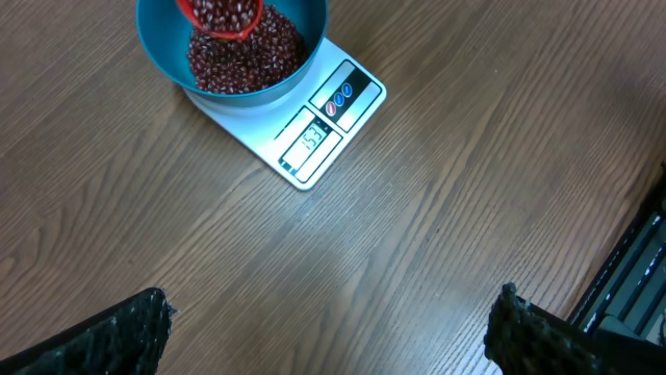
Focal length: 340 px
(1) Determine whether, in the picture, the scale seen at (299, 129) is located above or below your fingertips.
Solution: above
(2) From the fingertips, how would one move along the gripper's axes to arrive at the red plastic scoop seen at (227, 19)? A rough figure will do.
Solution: 82 millimeters left, 75 millimeters up, 221 millimeters forward
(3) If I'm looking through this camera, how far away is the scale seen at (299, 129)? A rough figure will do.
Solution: 364 millimeters
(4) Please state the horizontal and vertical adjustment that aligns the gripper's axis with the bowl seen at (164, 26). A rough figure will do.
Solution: 161 millimeters left, 70 millimeters up
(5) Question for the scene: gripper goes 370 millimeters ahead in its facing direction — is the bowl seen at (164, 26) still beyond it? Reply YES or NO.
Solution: NO
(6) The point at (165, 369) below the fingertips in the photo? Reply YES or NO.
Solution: YES
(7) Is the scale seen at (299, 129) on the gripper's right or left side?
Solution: left
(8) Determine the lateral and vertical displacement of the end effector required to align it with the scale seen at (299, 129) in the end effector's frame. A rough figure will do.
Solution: 37 millimeters left, 31 millimeters down
